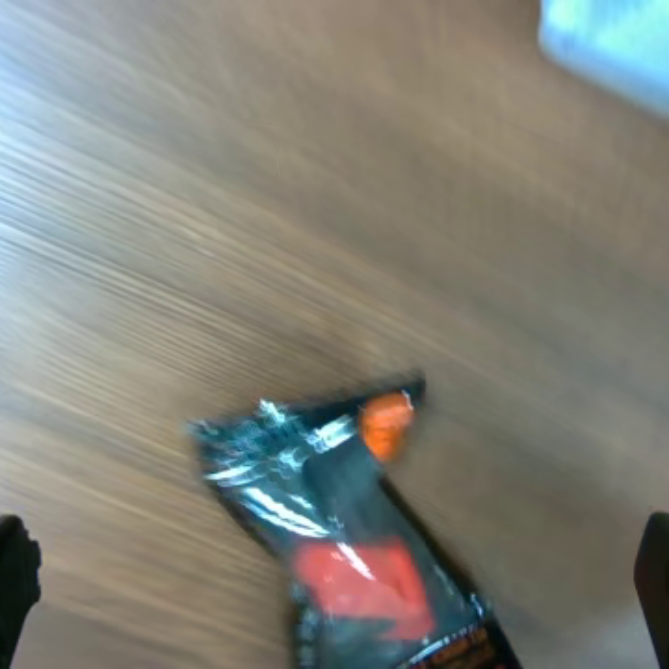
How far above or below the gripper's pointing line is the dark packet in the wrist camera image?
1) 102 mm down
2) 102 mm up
1
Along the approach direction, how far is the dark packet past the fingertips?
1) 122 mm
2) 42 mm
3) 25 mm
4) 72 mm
4
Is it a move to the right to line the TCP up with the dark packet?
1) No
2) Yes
2
